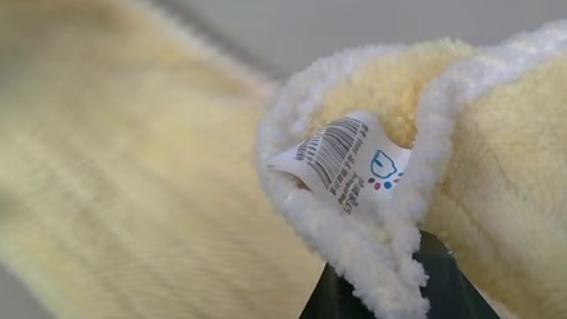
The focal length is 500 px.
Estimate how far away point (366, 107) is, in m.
0.106
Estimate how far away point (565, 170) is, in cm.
9.8
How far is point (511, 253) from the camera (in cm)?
9.6
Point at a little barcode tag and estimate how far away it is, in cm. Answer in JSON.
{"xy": [350, 164], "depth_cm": 9.0}
